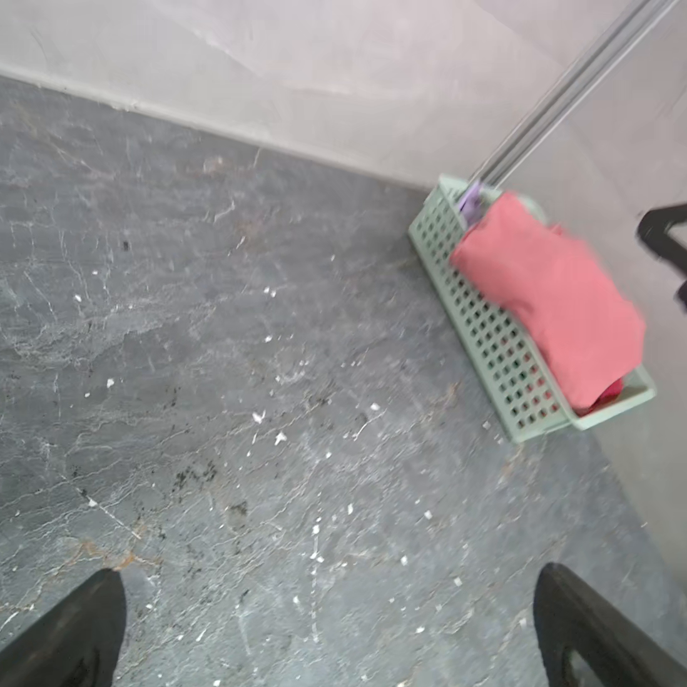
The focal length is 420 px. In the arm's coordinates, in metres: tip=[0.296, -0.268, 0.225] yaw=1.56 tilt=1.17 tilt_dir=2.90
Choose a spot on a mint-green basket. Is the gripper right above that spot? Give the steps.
Mint-green basket: pixel (534, 410)
Going straight down, the gripper lands at: (151, 661)
Error right in the image ≈ 0.351 m
Error up in the image ≈ 0.222 m
Image right, in the arm's axes = (cos(yaw), sin(yaw)) = (cos(1.56), sin(1.56)) = (0.011, 1.000)
Image up, in the arm's axes = (-sin(yaw), cos(yaw)) = (-1.000, 0.011)
Move = error right · image right + error up · image up = 0.351 · (0.011, 1.000) + 0.222 · (-1.000, 0.011) = (-0.218, 0.353) m
New position = tip + move = (0.296, -0.268) + (-0.218, 0.353) = (0.078, 0.085) m
Length of the move = √((-0.218)² + 0.353²) = 0.415 m
Lined up (within 0.02 m)? 0.415 ≥ 0.02, so no
